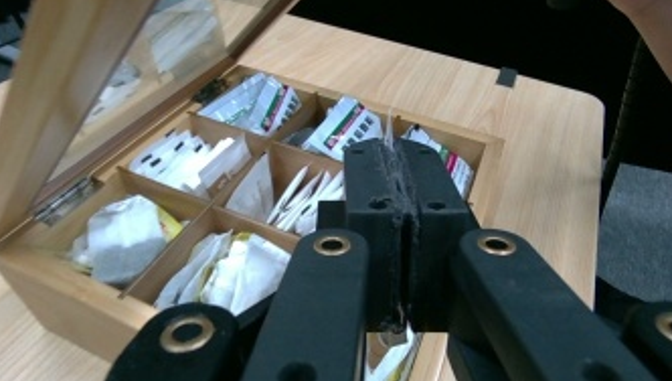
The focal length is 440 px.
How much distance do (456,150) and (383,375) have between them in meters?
0.181

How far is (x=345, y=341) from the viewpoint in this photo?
5.7cm

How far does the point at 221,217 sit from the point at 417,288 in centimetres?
19.1

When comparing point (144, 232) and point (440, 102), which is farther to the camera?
point (440, 102)

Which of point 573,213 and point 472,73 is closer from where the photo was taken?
point 573,213

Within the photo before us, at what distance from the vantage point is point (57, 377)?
25.8 centimetres

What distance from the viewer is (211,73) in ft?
1.126

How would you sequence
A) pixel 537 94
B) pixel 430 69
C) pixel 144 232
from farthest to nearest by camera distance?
pixel 430 69, pixel 537 94, pixel 144 232

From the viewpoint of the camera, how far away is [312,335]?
58mm

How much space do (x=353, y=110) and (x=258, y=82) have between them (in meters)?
0.084

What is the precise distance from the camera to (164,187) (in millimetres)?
269

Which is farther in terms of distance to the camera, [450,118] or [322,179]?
[450,118]

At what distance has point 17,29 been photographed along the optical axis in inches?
75.34

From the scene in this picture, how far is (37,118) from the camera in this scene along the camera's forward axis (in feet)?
0.494

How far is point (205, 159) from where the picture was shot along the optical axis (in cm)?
30.7

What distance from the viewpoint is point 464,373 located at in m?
0.077

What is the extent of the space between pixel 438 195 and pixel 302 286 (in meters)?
0.036

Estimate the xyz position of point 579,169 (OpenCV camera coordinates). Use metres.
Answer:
(0.233, -0.020, 0.408)

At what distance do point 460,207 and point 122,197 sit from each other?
0.822 feet

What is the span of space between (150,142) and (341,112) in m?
0.133

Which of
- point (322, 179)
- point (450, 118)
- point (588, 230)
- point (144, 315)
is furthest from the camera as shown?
point (450, 118)

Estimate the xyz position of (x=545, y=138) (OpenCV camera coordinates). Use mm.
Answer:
(216, -53, 442)

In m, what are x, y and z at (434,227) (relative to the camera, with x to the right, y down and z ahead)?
(0.019, 0.007, 0.083)
